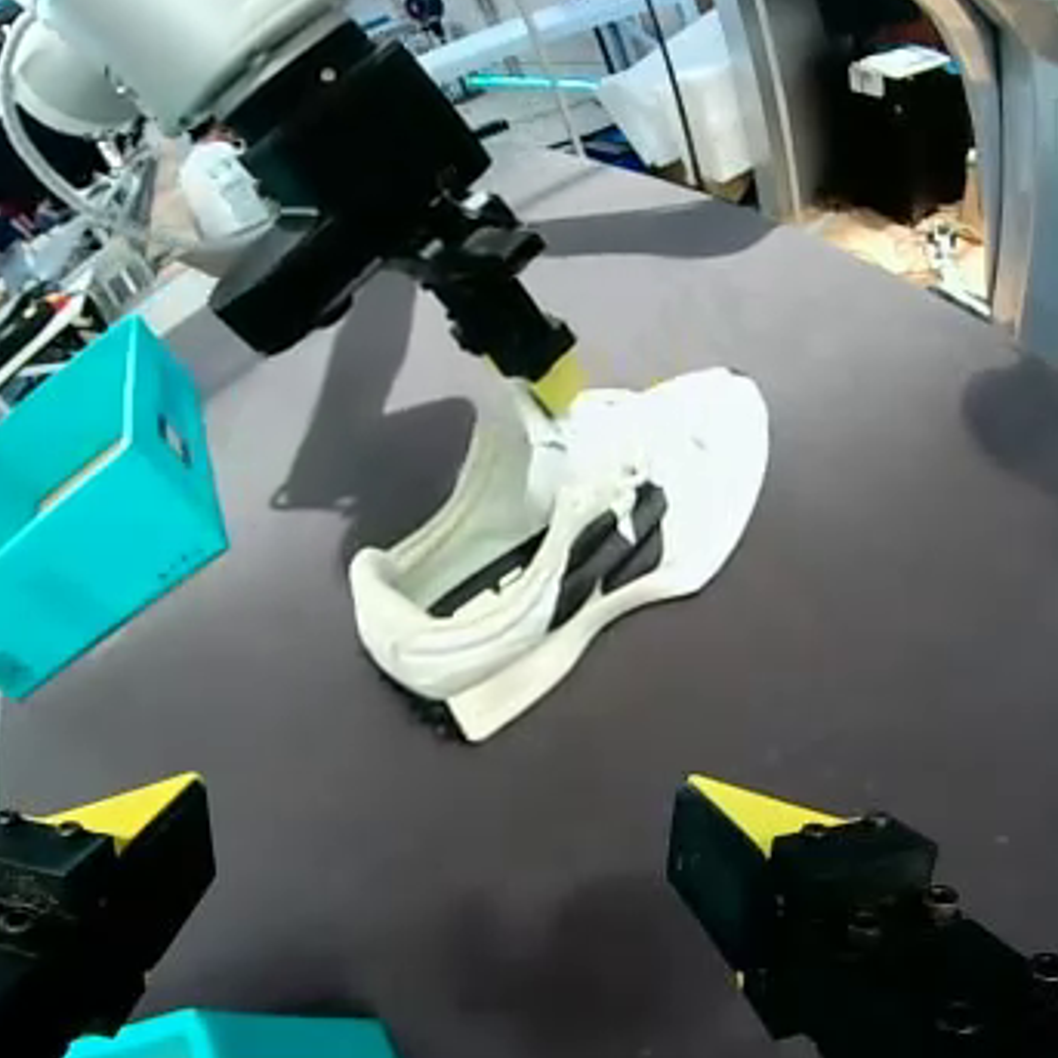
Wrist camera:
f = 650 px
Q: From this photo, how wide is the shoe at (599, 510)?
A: roughly 0.131 meters
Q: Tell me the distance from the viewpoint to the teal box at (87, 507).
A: Looks like 0.475 meters.
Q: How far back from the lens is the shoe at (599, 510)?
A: Roughly 0.326 meters.
